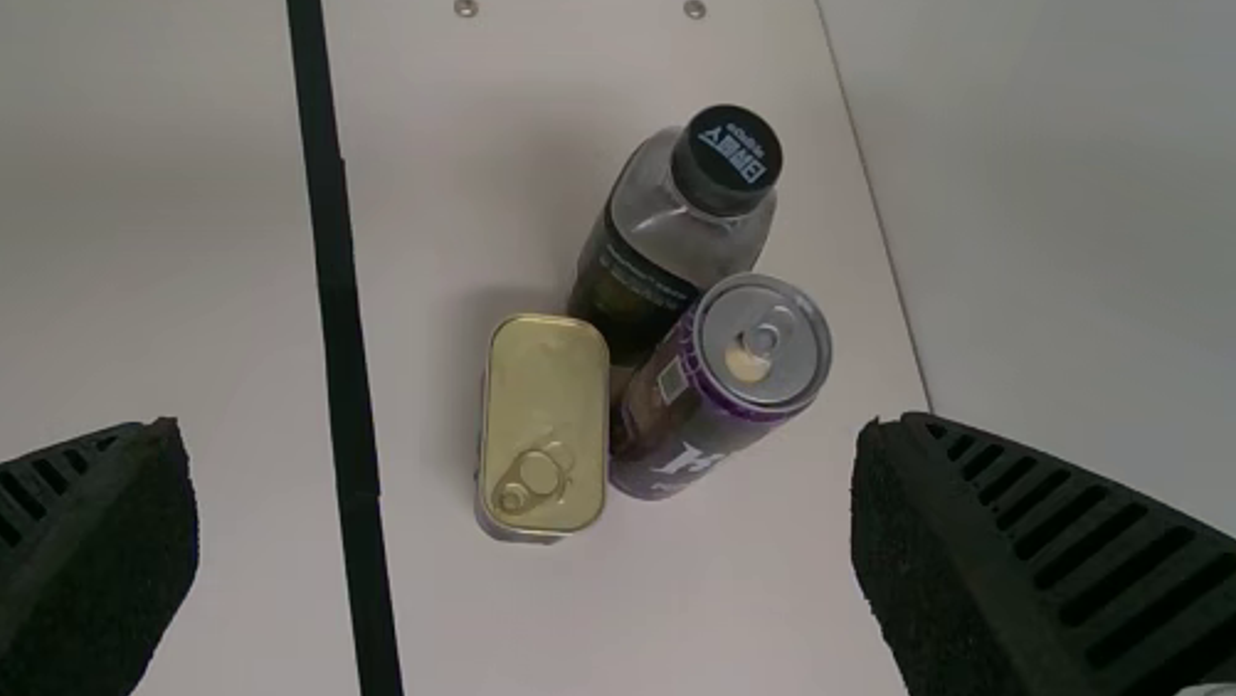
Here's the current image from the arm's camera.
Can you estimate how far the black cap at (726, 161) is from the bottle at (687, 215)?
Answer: 3 cm
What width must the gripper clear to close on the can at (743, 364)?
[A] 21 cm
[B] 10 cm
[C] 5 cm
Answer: C
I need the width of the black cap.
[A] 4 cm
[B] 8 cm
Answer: A
